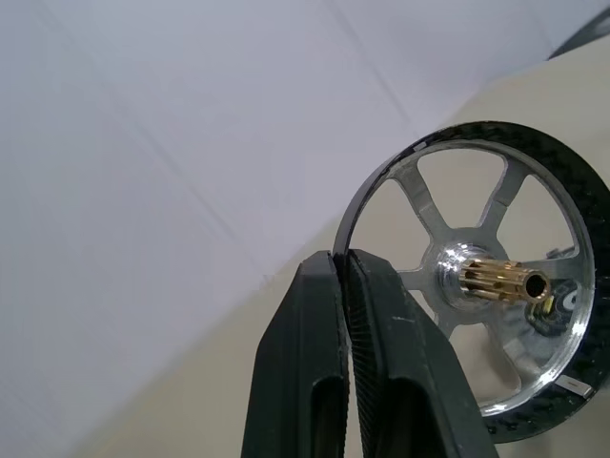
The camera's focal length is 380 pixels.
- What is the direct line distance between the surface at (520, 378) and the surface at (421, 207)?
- My estimate is 68 mm.
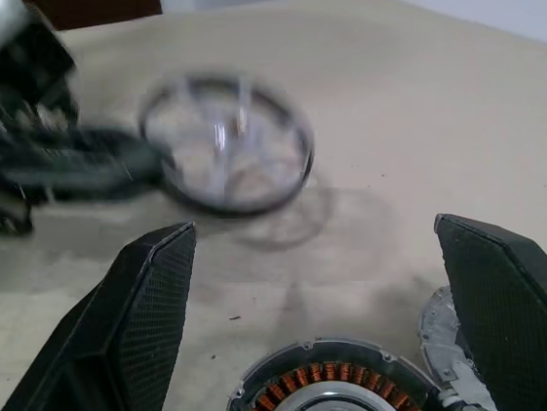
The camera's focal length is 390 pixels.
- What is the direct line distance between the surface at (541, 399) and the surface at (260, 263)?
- My estimate is 151 mm.
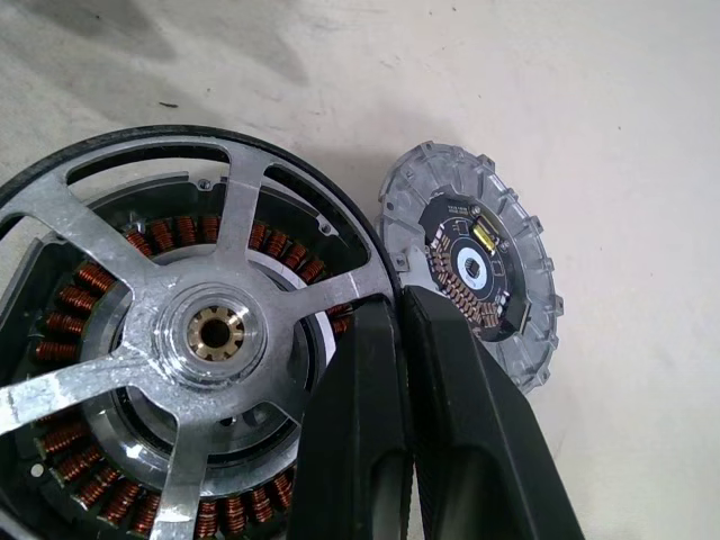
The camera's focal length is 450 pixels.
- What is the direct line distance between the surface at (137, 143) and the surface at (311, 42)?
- My estimate is 116 mm.
